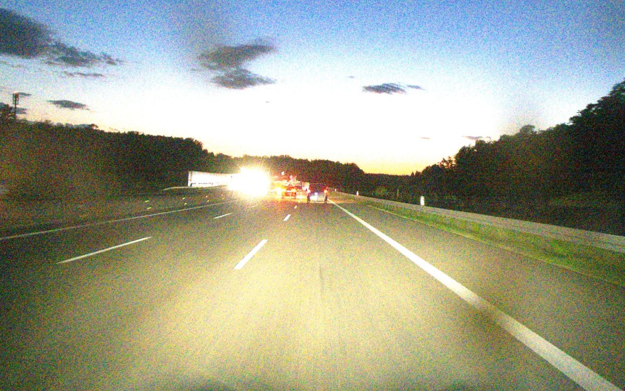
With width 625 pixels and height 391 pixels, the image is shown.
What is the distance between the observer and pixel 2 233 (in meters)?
18.9

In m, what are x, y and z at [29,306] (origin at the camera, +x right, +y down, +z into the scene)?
(-3.57, 1.33, 7.70)

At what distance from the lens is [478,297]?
8.84m

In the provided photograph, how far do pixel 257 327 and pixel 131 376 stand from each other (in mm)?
1893

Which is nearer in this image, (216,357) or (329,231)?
(216,357)

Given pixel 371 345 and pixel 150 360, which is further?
pixel 371 345

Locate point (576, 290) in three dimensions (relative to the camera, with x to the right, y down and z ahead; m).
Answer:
(4.27, 1.47, 9.55)

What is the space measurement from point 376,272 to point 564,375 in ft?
20.8

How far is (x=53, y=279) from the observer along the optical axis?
9929 mm

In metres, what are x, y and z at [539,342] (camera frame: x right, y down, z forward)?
(2.38, 1.47, 6.21)

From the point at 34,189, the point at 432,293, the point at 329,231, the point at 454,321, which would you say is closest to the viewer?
the point at 454,321

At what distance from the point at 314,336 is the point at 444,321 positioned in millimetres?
1744

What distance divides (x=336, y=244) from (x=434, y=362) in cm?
1176

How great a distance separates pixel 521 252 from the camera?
1566 centimetres

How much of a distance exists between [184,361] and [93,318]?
7.10 feet

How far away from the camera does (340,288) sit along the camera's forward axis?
9429 millimetres

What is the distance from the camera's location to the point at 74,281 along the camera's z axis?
32.0 feet

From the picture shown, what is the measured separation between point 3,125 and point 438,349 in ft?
247

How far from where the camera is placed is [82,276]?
10.3 m

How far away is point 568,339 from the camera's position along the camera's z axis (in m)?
6.37

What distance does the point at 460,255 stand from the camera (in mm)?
14650

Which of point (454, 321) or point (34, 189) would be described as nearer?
point (454, 321)

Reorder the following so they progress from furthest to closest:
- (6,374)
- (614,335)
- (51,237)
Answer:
(51,237) → (614,335) → (6,374)
